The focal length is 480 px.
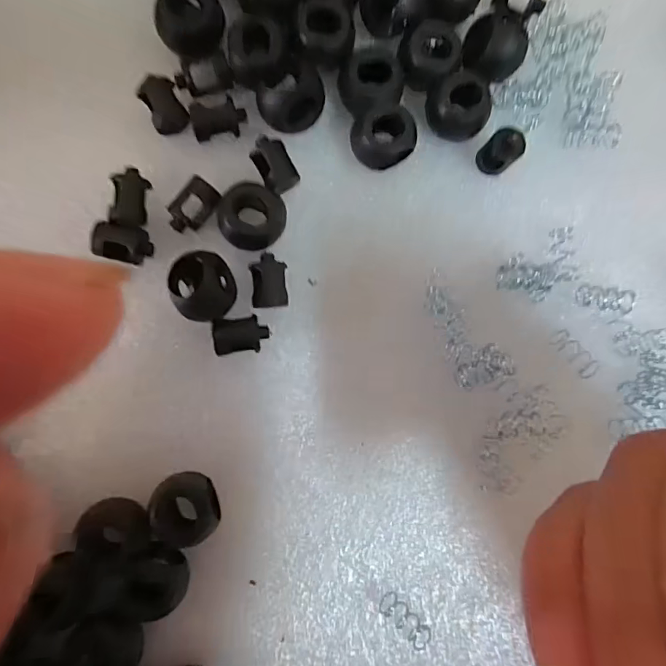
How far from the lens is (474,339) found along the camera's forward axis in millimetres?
136

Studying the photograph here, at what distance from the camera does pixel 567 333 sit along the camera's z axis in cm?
13.9

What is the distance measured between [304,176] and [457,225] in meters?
0.046

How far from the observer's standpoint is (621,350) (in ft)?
0.465

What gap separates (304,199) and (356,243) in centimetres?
1.9

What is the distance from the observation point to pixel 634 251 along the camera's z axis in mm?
147

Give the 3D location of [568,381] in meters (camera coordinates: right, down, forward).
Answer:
(0.068, 0.014, 0.139)

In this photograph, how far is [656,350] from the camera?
14.4 centimetres

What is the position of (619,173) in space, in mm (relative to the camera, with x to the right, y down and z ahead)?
(87, -48, 145)

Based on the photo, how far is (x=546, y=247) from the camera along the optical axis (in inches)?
5.50

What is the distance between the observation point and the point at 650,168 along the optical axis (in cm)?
14.7

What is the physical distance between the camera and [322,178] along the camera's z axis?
0.447 feet

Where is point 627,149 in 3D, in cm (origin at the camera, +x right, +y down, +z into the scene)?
(8.9, -5.5, 14.4)

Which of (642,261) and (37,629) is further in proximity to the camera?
(642,261)

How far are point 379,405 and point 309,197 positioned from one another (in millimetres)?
63

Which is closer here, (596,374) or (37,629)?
(37,629)

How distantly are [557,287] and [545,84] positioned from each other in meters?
0.061

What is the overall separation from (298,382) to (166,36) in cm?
10.1

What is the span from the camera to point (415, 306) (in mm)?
136
